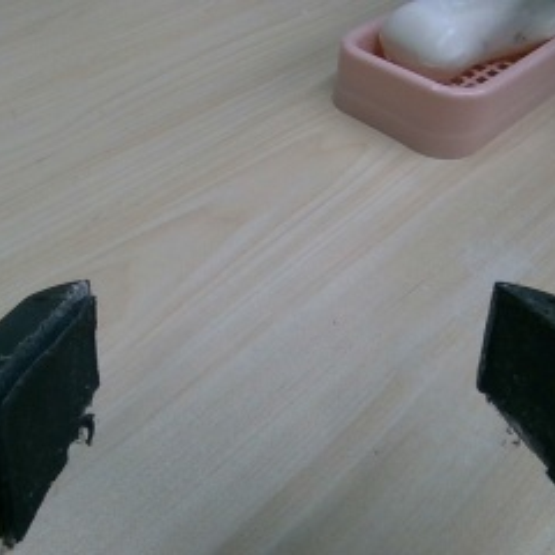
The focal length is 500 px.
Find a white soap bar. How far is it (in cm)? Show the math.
Pixel: (440, 35)
Endpoints: (380, 40), (546, 40)
Size in the image = 546 - 380 = 166 px
Physical size ≈ 8.5 cm
Distance from the camera = focal length × physical size / size in the image = 500 × 8.5 / 166 = 25.6 cm
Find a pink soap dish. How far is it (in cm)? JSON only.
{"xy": [445, 119], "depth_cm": 23.3}
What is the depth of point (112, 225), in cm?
22.8
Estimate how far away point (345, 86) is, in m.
0.264
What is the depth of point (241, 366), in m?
0.181
